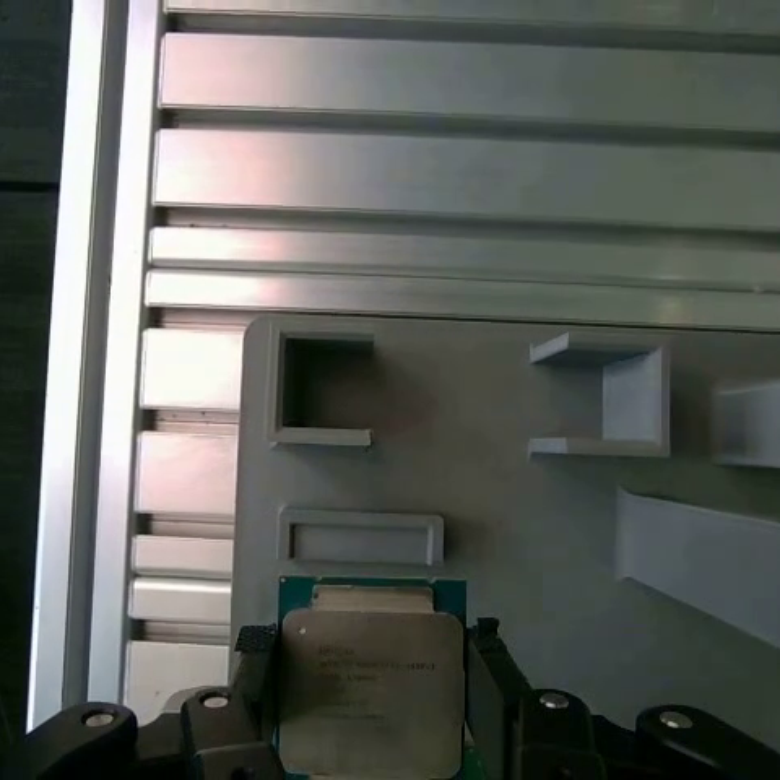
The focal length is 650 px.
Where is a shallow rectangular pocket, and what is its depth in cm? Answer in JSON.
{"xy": [359, 538], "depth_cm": 22.9}
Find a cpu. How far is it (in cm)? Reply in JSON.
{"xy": [368, 691], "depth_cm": 14.8}
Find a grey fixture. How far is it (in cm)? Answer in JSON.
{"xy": [498, 489], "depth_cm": 23.8}
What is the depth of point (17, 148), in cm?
115.5
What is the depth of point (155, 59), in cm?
25.6
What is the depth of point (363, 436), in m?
0.202
